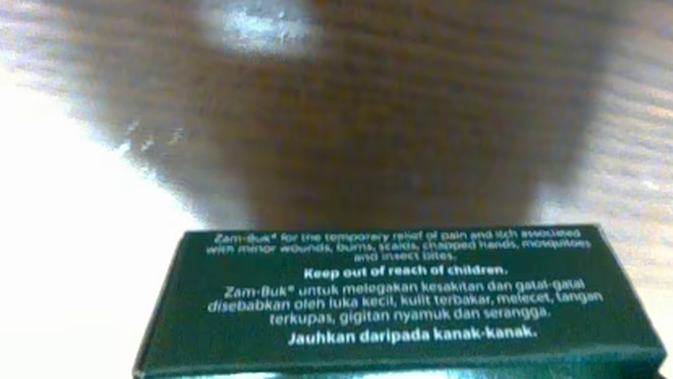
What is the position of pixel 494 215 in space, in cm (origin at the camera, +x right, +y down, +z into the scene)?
(3.3, 0.5, 10.8)

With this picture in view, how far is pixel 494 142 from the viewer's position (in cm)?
9.4

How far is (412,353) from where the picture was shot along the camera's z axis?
0.203 feet

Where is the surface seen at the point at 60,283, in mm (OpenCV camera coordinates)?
(-59, 20, 120)

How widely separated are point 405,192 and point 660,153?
5.0 centimetres

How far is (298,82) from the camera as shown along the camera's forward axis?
0.276 feet

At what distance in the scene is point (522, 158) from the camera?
0.097m

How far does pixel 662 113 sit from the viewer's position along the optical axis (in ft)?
0.294

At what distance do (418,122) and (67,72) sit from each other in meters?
0.056

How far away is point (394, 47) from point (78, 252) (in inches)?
3.06

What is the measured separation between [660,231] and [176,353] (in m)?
0.105

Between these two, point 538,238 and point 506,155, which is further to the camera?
point 506,155

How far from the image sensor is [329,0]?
7.5 cm

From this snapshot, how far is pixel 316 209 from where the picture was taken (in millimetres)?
105

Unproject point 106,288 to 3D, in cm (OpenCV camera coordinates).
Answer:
(-5.1, 2.2, 12.2)

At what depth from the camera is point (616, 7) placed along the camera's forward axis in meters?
0.075

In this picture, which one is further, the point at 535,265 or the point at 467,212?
the point at 467,212

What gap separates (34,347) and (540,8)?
0.140m

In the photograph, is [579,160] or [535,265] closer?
[535,265]

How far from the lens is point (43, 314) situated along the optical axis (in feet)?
0.423

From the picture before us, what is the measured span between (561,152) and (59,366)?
0.137 metres
